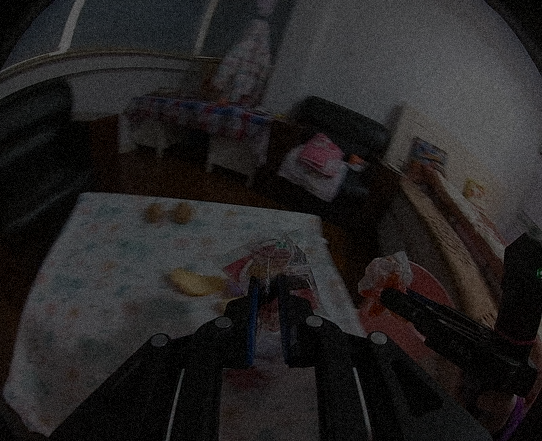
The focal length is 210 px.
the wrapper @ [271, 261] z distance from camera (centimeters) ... 14.4
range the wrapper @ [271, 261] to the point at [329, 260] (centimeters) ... 25.6
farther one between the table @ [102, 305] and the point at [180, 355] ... table @ [102, 305]
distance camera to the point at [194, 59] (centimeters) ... 160.1
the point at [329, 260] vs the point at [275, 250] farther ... point at [329, 260]
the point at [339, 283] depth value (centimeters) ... 33.1
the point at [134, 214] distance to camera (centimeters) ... 32.4
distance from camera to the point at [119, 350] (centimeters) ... 15.9
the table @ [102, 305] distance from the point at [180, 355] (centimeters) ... 22.4
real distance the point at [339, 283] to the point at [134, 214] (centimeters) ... 38.5
